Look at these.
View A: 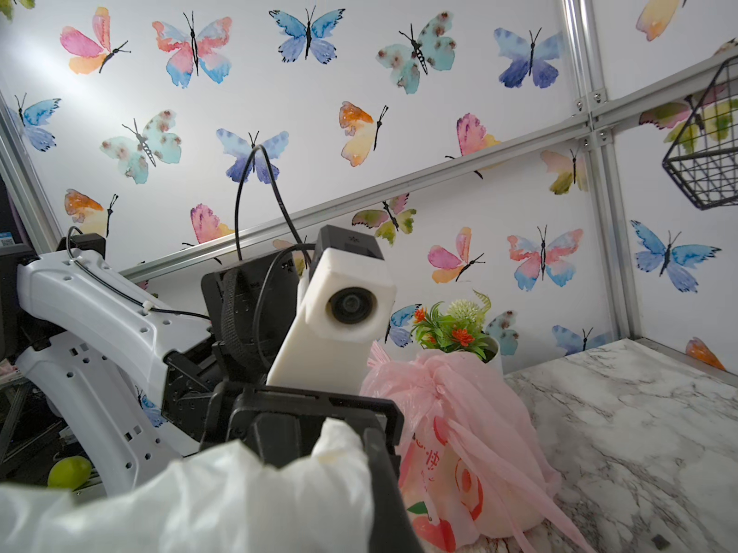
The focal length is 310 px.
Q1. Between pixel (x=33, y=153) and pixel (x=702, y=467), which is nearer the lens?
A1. pixel (x=702, y=467)

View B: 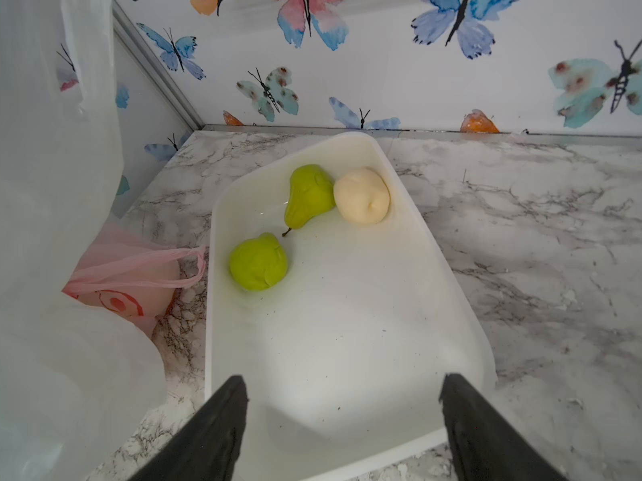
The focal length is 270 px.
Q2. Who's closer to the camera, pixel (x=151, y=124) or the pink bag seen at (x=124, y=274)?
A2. pink bag seen at (x=124, y=274)

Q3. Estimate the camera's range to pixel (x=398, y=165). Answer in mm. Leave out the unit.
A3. 419

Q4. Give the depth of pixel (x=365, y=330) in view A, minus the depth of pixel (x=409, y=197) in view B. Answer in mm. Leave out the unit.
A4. -179

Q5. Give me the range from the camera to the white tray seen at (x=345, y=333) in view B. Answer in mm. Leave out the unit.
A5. 311

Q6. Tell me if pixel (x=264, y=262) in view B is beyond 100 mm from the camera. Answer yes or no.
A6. yes

